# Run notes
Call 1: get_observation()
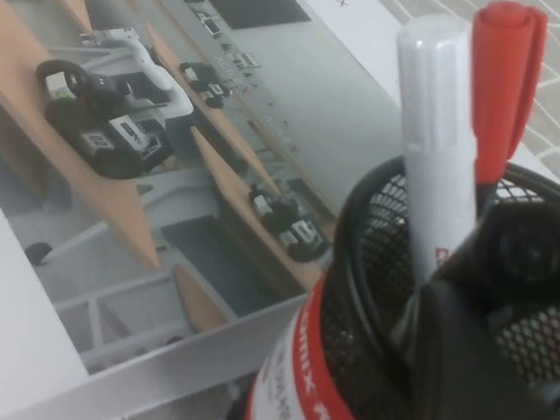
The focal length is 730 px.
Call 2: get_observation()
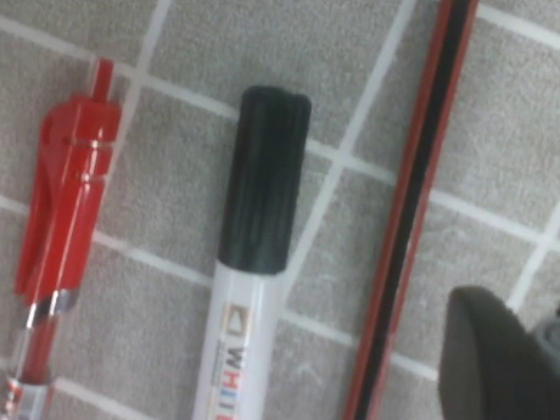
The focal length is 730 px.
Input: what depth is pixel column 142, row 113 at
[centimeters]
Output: ~16.6 cm
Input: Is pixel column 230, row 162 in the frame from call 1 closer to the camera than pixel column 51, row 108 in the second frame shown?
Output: No
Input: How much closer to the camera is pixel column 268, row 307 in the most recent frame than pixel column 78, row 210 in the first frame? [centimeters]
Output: 7.3 cm
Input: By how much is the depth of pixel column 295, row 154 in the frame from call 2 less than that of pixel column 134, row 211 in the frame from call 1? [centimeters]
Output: 8.8 cm
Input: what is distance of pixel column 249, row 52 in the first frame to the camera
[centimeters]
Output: ~32.8 cm
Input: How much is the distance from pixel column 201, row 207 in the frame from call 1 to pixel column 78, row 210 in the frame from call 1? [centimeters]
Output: ~4.3 cm
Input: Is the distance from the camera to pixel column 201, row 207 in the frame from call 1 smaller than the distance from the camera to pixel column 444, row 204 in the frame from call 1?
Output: No
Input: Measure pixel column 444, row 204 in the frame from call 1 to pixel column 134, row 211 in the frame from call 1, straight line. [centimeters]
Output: ~12.8 cm
